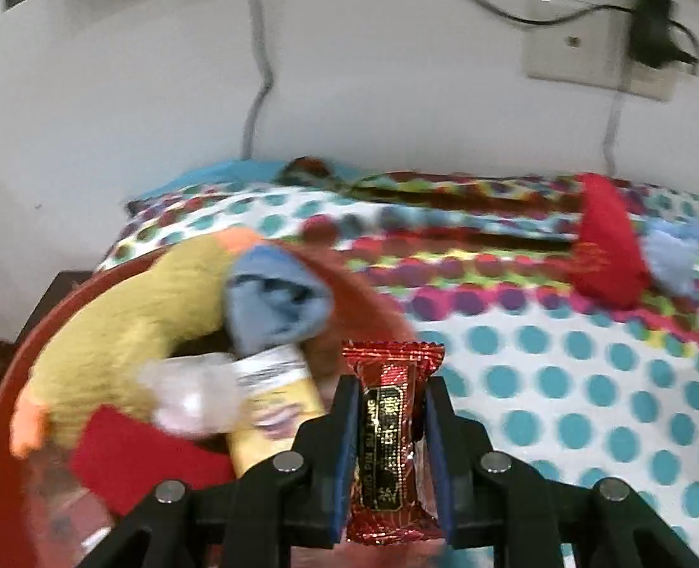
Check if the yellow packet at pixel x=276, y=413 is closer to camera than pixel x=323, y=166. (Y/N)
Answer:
Y
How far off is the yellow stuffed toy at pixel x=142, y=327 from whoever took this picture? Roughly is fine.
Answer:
19 cm
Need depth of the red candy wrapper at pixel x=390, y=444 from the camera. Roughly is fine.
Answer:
10 cm
